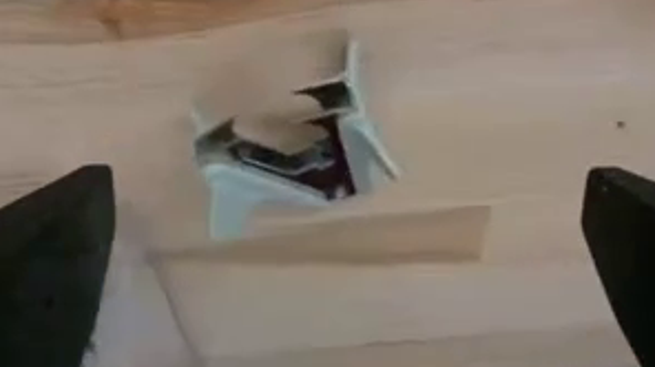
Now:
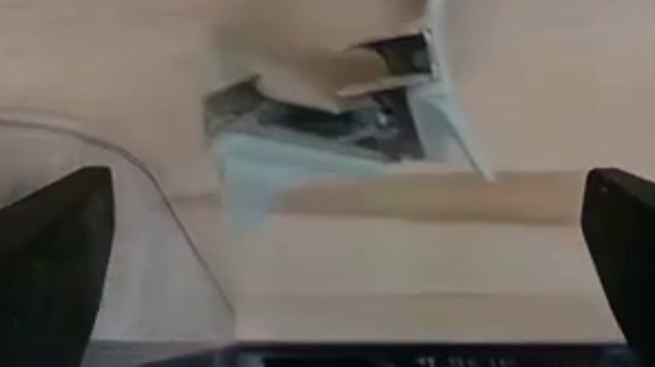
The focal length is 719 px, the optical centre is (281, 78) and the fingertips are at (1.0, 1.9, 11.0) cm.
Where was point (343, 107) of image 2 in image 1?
[293, 146]
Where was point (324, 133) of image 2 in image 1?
[281, 167]
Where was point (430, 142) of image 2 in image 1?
[357, 170]
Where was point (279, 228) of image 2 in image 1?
[242, 281]
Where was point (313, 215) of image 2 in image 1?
[270, 265]
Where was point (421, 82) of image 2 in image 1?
[346, 111]
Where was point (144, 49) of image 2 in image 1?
[146, 114]
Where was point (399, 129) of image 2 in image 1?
[333, 159]
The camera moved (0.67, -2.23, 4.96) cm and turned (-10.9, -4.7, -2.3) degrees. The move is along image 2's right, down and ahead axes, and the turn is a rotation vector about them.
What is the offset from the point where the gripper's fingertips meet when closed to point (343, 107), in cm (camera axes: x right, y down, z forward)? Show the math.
Same point in image 1: (293, 146)
Lens distortion: small
Without the rotation = (293, 146) rotated by (10.9, 4.7, 2.3) degrees = (352, 10)
Disparity in y = 10 − 107 = -97 px
Pixels from centre = 10 − 78 = -68 px
Depth = (focal length × move down − pixels from centre × move ahead) ÷ disparity = (719 × (-2.23) − (-68) × 4.96) ÷ (-97) = (-1603.37 − (-337.28)) ÷ (-97) = -1266.09 ÷ (-97) = 13.1 cm
Right of the camera = (x − centre x) × depth ÷ focal length = (343 − 281) × 13.1 ÷ 719 = 1.1 cm
Down from the camera = (y − centre y) × depth ÷ focal length = (107 − 78) × 13.1 ÷ 719 = 0.5 cm
From the fingertips = (right, down, depth) − fingertips = (1.1, 0.5, 13.1) − (1.0, 1.9, 11.0) = (0.1, -1.4, 2.1) cm
Is that point where the fingertips would close? no
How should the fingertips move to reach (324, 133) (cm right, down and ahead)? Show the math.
Same point in image 1: (281, 167)
Lens distortion: small
Without the rotation = (281, 167) rotated by (10.9, 4.7, 2.3) degrees = (339, 31)
Disparity in y = 31 − 133 = -102 px
Pixels from centre = 31 − 78 = -47 px
Depth = (focal length × move down − pixels from centre × move ahead) ÷ disparity = (719 × (-2.23) − (-47) × 4.96) ÷ (-102) = (-1603.37 − (-233.12)) ÷ (-102) = -1370.25 ÷ (-102) = 13.4 cm
Right of the camera = (x − centre x) × depth ÷ focal length = (324 − 281) × 13.4 ÷ 719 = 0.8 cm
Down from the camera = (y − centre y) × depth ÷ focal length = (133 − 78) × 13.4 ÷ 719 = 1.0 cm
From the fingertips = (right, down, depth) − fingertips = (0.8, 1.0, 13.4) − (1.0, 1.9, 11.0) = (-0.2, -0.9, 2.4) cm
Is that point where the fingertips would close? no
